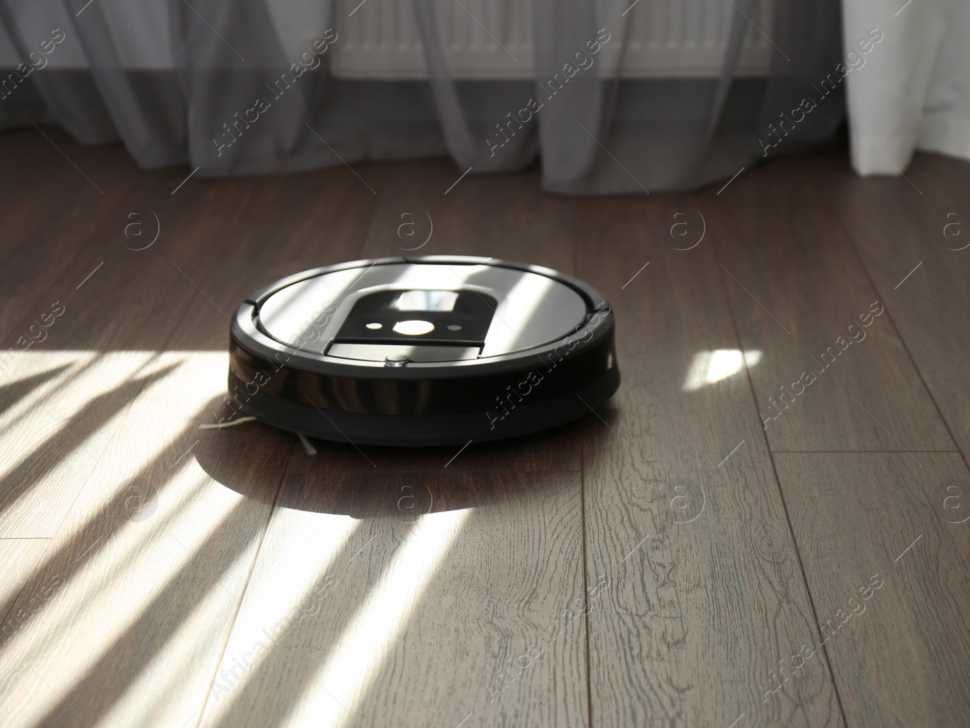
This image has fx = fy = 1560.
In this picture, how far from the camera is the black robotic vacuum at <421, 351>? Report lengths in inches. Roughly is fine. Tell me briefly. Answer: In this image, the depth of the black robotic vacuum at <421, 351> is roughly 55in.
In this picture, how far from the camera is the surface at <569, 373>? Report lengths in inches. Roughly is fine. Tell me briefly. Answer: In this image, the depth of the surface at <569, 373> is roughly 55in.
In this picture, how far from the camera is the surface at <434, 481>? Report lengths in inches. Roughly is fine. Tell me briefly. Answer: In this image, the depth of the surface at <434, 481> is roughly 54in.
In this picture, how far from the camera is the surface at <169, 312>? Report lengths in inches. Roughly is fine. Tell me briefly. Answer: In this image, the depth of the surface at <169, 312> is roughly 67in.
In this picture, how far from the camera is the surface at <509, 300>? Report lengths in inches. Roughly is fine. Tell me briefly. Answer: In this image, the depth of the surface at <509, 300> is roughly 59in.
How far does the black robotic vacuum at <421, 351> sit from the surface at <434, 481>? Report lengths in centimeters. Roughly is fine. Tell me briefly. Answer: The distance of the surface at <434, 481> from the black robotic vacuum at <421, 351> is about 12cm.
